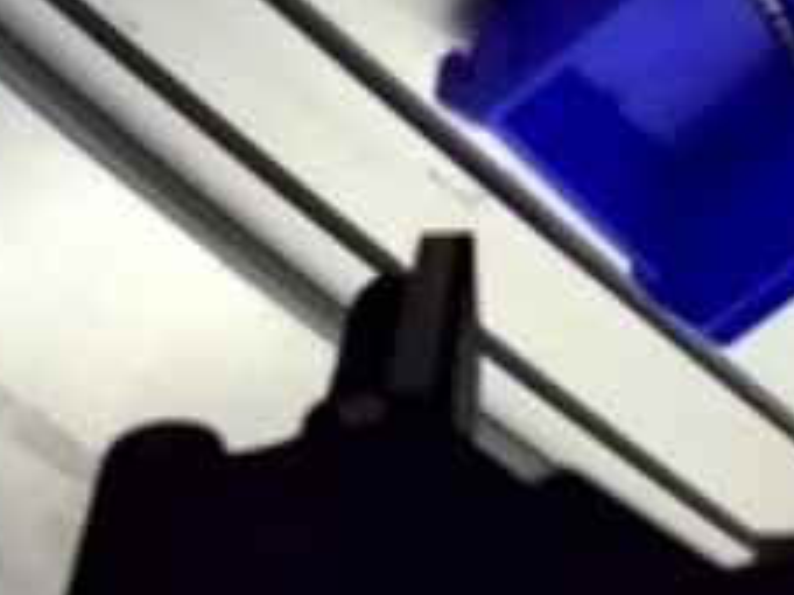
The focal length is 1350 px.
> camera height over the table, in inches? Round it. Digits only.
15
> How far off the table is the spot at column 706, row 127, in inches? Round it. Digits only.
0
